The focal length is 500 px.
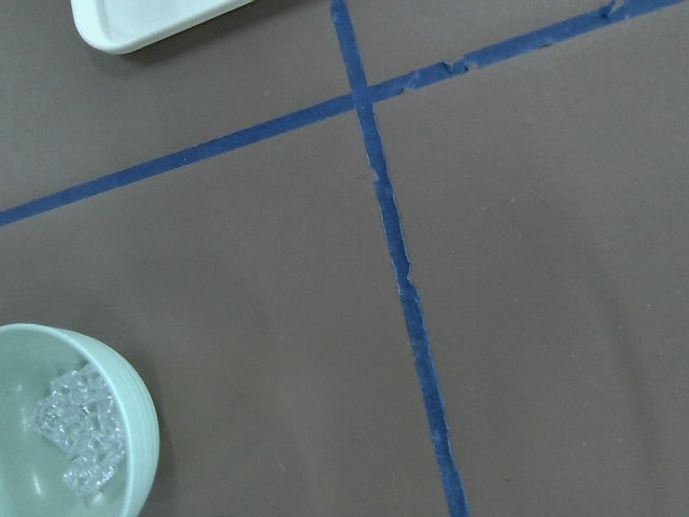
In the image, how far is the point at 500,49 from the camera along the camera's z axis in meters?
0.262

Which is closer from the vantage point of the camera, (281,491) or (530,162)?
(530,162)

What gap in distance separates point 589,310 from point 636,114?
9.9cm

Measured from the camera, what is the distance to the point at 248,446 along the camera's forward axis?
286 mm

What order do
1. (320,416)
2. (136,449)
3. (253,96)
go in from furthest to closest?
(253,96) → (320,416) → (136,449)

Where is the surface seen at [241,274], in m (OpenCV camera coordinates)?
(-0.061, 0.010, 0.294)

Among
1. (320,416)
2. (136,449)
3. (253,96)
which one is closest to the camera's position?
(136,449)

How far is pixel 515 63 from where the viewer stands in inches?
10.23

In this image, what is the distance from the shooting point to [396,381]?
26.7 centimetres

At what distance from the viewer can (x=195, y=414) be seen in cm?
29.6

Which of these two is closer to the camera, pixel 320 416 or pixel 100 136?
pixel 320 416

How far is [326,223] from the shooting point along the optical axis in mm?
282

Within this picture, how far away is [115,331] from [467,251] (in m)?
0.221

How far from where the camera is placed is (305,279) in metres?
0.283

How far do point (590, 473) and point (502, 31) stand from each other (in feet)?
0.747

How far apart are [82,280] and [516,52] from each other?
29.4 centimetres

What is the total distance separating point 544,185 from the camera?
0.253 m

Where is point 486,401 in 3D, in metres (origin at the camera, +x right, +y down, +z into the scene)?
(0.072, 0.074, 0.255)

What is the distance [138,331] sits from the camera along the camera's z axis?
0.309 m

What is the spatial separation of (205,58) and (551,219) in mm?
224

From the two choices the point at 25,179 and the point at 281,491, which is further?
the point at 25,179

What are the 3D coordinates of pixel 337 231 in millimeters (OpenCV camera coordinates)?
(-5, -15, 280)

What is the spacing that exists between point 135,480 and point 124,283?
4.79 inches
